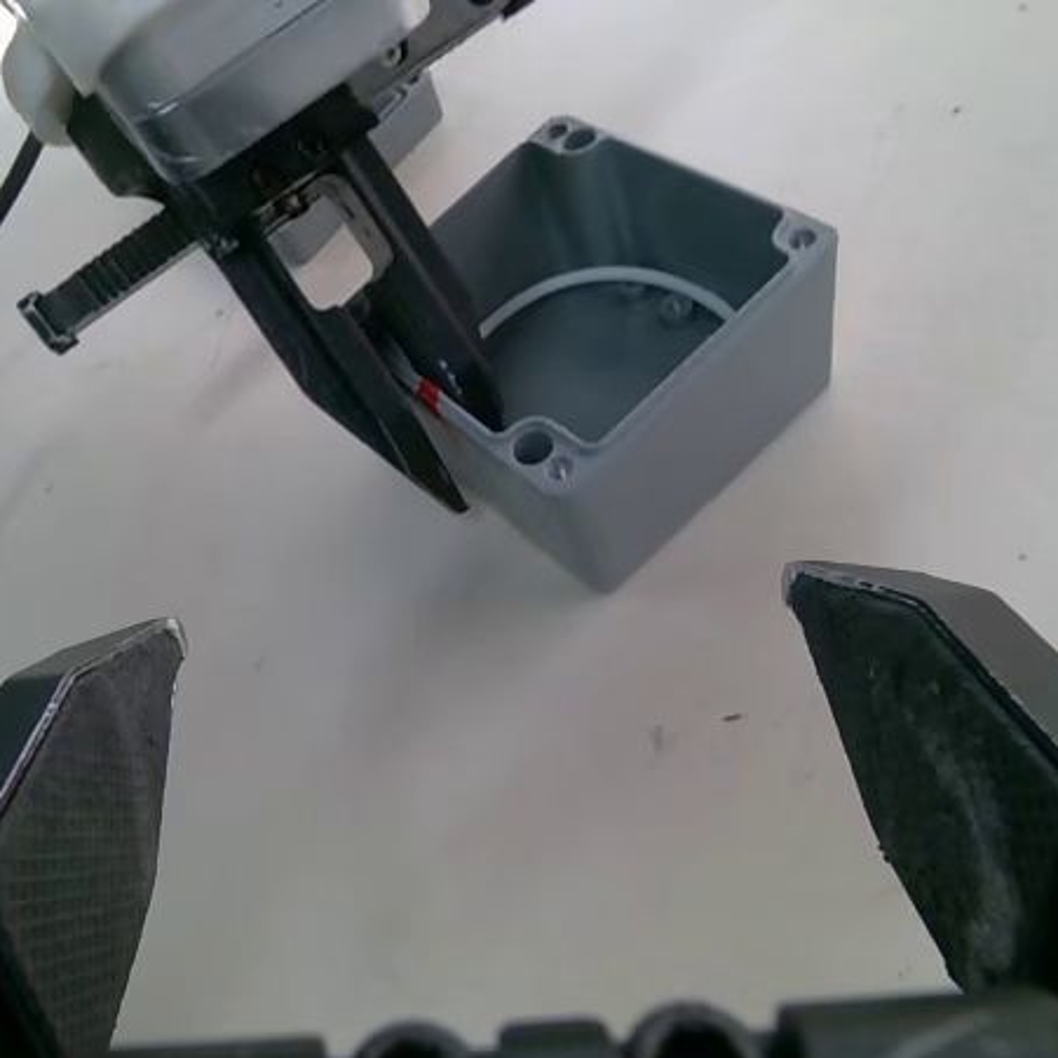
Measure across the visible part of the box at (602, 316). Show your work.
Physical size ≈ 8.7 cm
Edge pixels: (471, 185), (750, 464)
Size in the image = √((750 − 471)² + (464 − 185)²) = 395 px
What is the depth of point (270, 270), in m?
0.177
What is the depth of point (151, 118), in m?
0.133
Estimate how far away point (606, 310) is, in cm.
22.1
